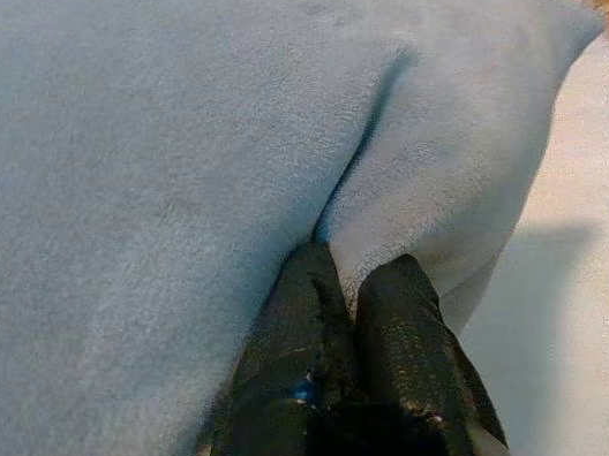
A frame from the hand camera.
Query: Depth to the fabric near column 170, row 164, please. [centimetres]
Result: approximately 8.8 centimetres
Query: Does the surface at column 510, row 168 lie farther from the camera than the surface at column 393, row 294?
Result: yep
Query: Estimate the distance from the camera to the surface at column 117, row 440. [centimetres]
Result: approximately 6.8 centimetres
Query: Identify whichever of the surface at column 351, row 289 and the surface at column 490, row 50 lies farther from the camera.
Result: the surface at column 490, row 50
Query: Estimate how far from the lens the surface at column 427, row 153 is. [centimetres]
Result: approximately 10.2 centimetres
